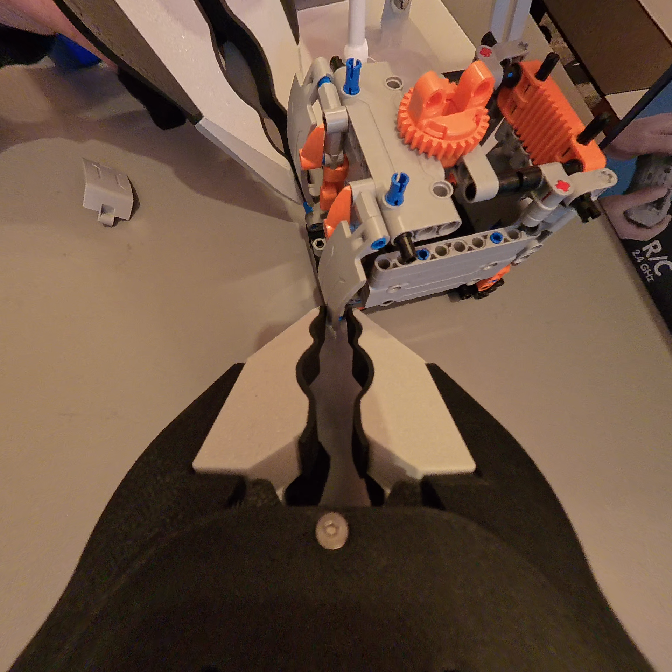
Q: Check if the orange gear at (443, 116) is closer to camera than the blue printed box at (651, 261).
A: yes
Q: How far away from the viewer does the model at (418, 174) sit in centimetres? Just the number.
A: 9.0
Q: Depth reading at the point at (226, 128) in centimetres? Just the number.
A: 13.0
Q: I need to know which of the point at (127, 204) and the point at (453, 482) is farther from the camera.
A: point at (127, 204)
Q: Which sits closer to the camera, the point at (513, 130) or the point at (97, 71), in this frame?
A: point at (513, 130)
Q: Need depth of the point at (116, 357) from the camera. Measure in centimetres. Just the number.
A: 16.9
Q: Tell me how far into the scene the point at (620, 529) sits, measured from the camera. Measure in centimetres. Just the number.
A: 15.1
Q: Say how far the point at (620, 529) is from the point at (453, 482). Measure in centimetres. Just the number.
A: 17.2
